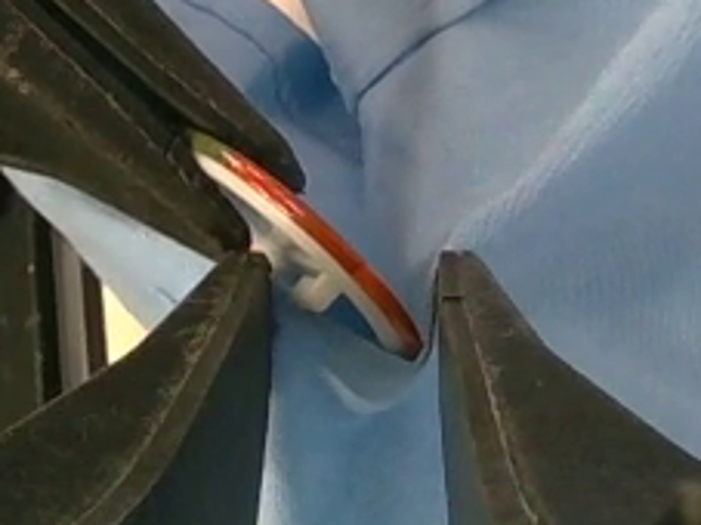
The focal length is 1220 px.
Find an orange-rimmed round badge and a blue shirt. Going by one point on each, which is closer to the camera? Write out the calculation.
Orange-rimmed round badge: at (319, 267), depth ~ 13.9 cm
Blue shirt: at (656, 50), depth ~ 18.1 cm
Depths: 13.9 < 18.1
Answer: orange-rimmed round badge
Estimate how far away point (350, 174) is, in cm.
19.6
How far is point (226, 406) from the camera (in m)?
0.112
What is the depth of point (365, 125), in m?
0.202
